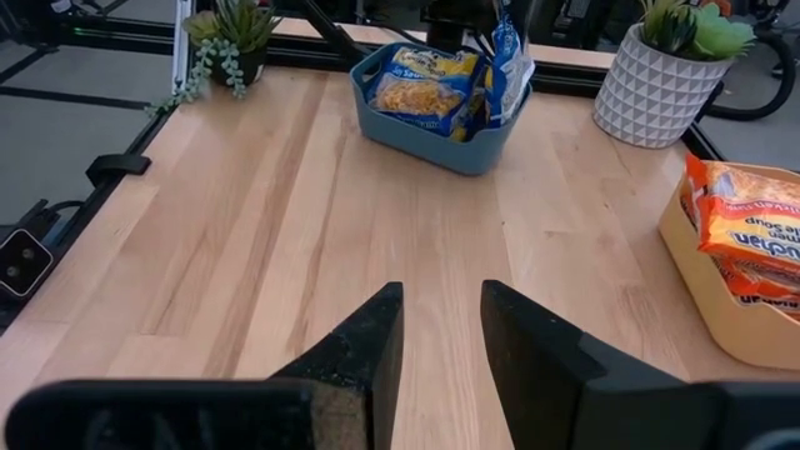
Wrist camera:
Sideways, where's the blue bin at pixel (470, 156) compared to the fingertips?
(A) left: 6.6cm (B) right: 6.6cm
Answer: B
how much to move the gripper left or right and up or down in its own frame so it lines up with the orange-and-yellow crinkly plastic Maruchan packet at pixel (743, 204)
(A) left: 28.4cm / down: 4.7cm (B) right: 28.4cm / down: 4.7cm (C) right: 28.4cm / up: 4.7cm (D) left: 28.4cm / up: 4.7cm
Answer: B
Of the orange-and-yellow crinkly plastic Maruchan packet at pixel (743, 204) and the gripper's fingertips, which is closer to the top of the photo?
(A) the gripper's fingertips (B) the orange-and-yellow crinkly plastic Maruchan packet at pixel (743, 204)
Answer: B
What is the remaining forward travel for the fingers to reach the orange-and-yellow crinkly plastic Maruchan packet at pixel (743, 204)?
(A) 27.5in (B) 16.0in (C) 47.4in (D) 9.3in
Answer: D
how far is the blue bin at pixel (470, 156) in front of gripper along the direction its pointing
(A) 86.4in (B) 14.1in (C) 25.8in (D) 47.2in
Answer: B
